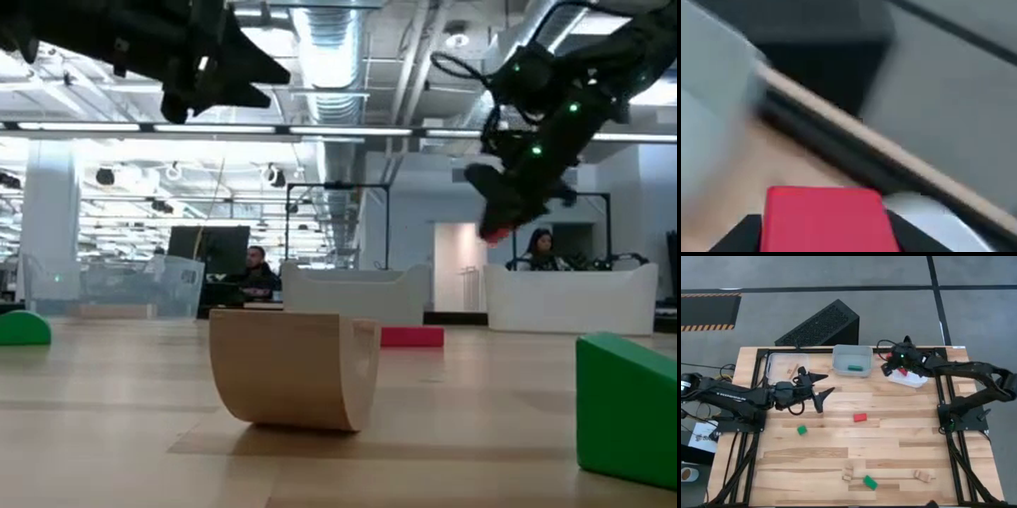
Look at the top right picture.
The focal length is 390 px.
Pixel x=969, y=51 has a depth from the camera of 1521mm.
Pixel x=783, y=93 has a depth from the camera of 285mm.
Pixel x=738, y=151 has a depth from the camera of 257mm.
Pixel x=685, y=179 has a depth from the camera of 240mm.
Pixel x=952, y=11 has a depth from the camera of 1667mm.
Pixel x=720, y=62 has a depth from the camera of 232mm.
